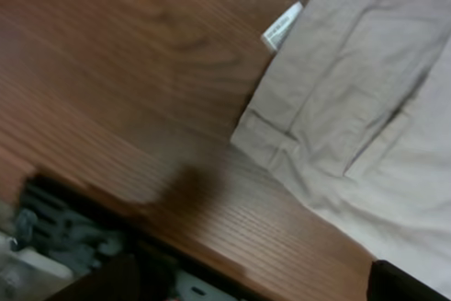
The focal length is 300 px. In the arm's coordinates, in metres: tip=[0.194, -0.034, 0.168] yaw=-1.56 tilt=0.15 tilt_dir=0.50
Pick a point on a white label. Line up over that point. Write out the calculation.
White label: at (276, 33)
Going straight down, the gripper lands at: (269, 139)
Offset right in the picture ≈ 0.003 m
Offset up in the picture ≈ 0.088 m
Picture right, in the arm's axes = (cos(yaw), sin(yaw)) = (cos(-1.56), sin(-1.56)) = (0.011, -1.000)
Picture up, in the arm's axes = (-sin(yaw), cos(yaw)) = (1.000, 0.011)
Move = offset right * picture right + offset up * picture up = 0.003 * (0.011, -1.000) + 0.088 * (1.000, 0.011) = (0.088, -0.002) m
New position = tip + move = (0.194, -0.034) + (0.088, -0.002) = (0.282, -0.036) m
Length of the move = sqrt(0.088^2 + (-0.002)^2) = 0.088 m
Lined up to begin with (within 0.02 m)? 0.088 >= 0.02, so no
